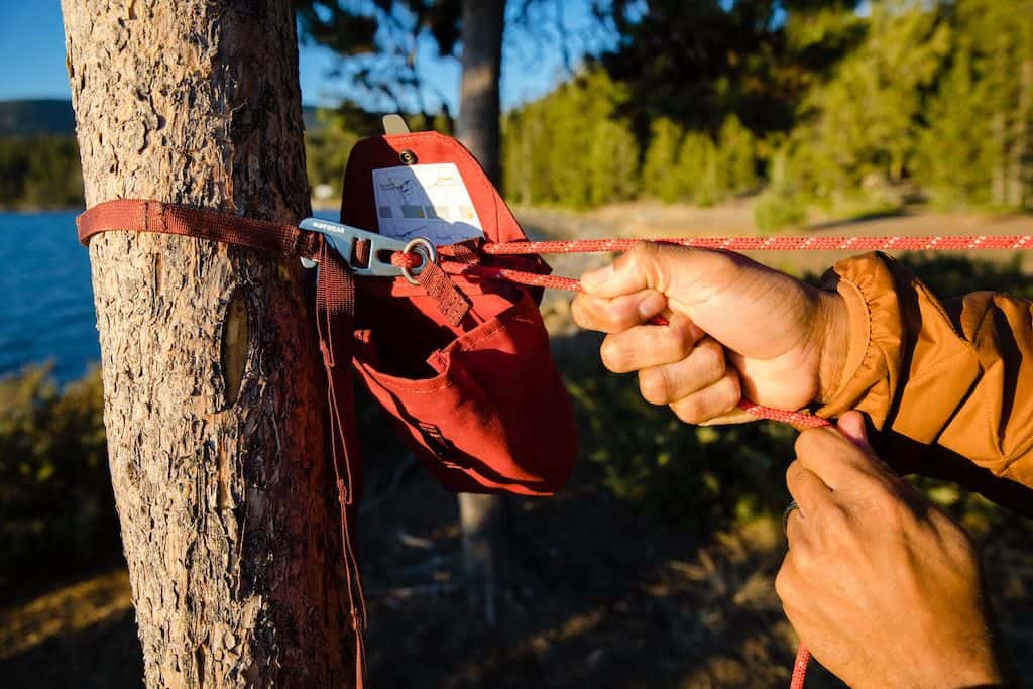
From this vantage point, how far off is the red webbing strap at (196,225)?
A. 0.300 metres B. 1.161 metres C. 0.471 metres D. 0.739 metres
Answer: A
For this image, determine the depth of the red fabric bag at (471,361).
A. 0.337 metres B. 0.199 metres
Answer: A
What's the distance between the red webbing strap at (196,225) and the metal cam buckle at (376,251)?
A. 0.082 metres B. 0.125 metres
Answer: A
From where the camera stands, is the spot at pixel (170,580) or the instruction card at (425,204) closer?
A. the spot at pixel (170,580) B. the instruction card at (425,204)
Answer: A
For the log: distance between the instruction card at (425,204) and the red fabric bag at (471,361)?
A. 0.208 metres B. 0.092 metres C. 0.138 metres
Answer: B
